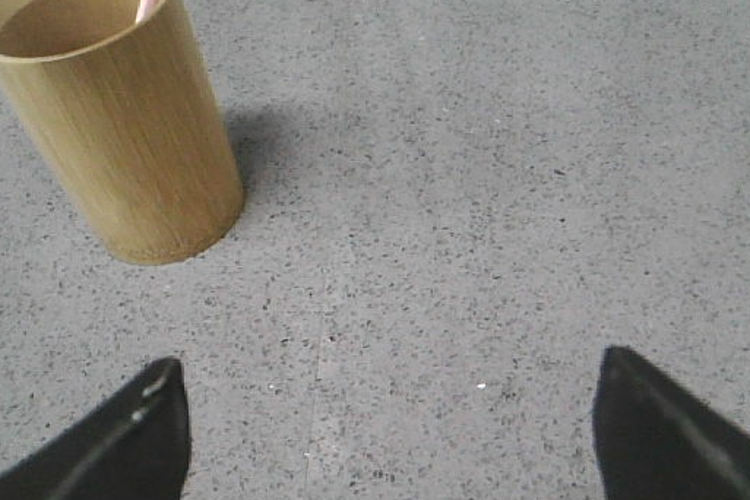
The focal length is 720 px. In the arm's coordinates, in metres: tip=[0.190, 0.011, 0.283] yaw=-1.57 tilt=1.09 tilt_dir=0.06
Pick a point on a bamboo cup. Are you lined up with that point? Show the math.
Bamboo cup: pixel (110, 94)
Going straight down, the gripper lands: below the picture
Offset right in the picture ≈ -0.120 m
Offset up in the picture ≈ 0.166 m
Picture right, in the arm's axes = (cos(yaw), sin(yaw)) = (cos(-1.57), sin(-1.57)) = (0.001, -1.000)
Picture up, in the arm's axes = (-sin(yaw), cos(yaw)) = (1.000, 0.001)
Move = offset right × picture right + offset up × picture up = -0.120 × (0.001, -1.000) + 0.166 × (1.000, 0.001) = (0.166, 0.120) m
Goal = tip + move = (0.190, 0.011) + (0.166, 0.120) = (0.356, 0.131) m
Distance to move = √(0.166² + 0.120²) = 0.205 m
Lined up (within 0.02 m)? 0.205 ≥ 0.02, so no
